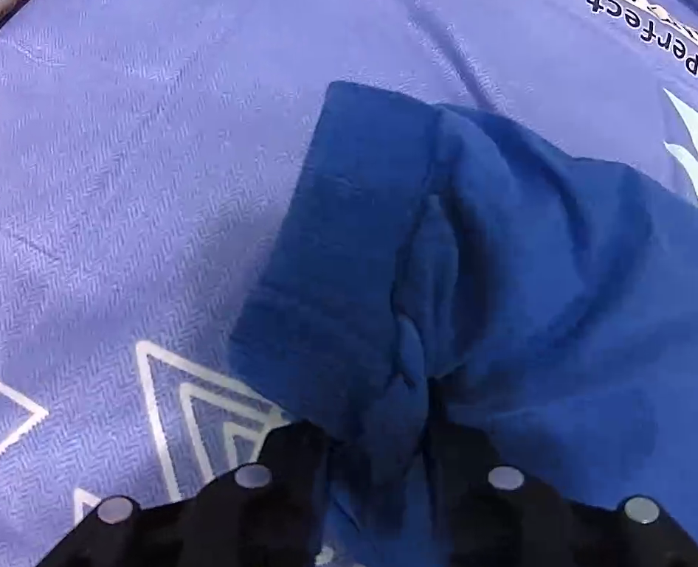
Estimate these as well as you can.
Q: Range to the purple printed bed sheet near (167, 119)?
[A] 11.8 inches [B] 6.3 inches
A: B
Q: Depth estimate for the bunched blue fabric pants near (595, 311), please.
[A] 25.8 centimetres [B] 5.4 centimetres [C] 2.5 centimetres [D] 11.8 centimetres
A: D
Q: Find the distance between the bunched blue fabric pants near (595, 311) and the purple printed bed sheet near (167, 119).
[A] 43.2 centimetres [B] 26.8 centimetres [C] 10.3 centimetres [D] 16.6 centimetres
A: D
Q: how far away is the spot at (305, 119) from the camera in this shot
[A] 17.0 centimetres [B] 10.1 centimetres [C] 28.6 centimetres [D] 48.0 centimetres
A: A
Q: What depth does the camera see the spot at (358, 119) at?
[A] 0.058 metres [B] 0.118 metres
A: B
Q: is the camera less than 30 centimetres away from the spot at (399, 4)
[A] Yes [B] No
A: A
